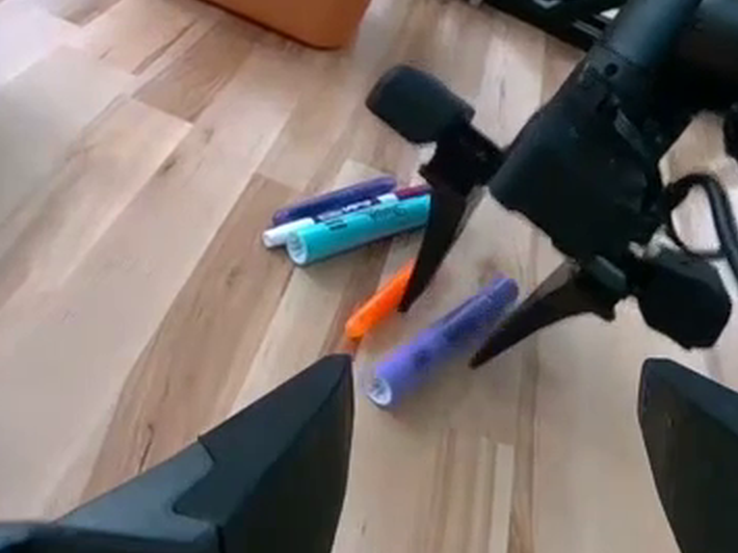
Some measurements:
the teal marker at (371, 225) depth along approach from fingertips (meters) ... 0.269
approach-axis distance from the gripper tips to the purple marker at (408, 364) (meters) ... 0.192
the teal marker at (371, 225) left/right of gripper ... left
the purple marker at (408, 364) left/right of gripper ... left
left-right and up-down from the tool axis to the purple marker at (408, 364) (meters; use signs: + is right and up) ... [-0.029, -0.094]
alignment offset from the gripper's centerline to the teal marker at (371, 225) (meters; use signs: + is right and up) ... [-0.053, -0.047]
